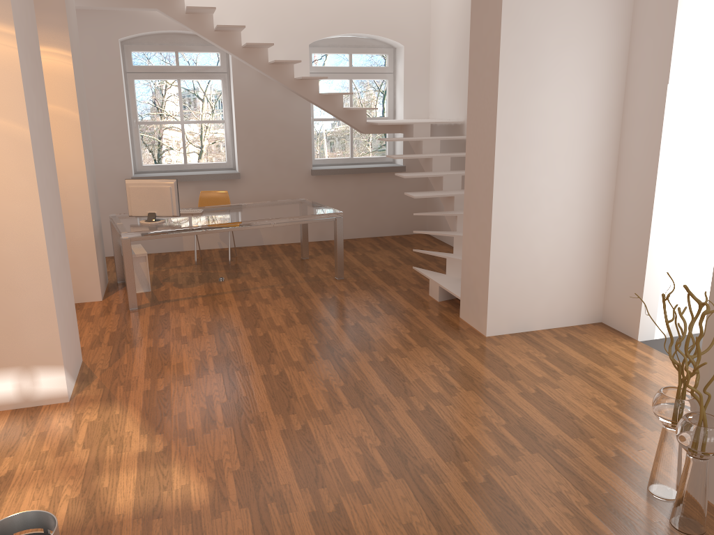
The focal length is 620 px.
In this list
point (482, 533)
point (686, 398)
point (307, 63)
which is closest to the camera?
point (482, 533)

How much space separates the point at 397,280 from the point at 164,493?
4007mm

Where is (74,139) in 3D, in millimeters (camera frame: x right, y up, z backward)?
(-2609, 1180, -5705)

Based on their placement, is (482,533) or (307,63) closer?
(482,533)

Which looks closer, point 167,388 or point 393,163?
point 167,388

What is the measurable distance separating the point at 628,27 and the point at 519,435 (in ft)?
10.8

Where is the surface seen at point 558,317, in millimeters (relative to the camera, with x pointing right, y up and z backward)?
(1721, -425, -5272)

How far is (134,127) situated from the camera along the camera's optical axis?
7851mm

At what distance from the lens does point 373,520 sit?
9.49 feet

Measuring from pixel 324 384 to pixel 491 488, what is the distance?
4.95ft

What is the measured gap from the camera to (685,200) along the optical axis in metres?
4.78

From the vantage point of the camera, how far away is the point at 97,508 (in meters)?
3.00

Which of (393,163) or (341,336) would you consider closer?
(341,336)

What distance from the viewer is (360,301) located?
602 cm

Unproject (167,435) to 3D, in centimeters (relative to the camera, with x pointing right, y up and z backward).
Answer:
(-112, -99, -365)

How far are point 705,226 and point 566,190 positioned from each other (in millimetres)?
1114

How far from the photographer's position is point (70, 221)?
587 centimetres

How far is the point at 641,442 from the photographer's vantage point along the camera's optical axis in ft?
11.6

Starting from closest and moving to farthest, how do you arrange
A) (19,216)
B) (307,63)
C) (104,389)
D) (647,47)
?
(19,216) < (104,389) < (647,47) < (307,63)

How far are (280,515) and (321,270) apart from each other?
436 centimetres

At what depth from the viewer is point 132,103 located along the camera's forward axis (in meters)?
7.82

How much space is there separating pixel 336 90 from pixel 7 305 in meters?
7.42

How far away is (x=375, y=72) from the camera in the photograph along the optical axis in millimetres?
8599
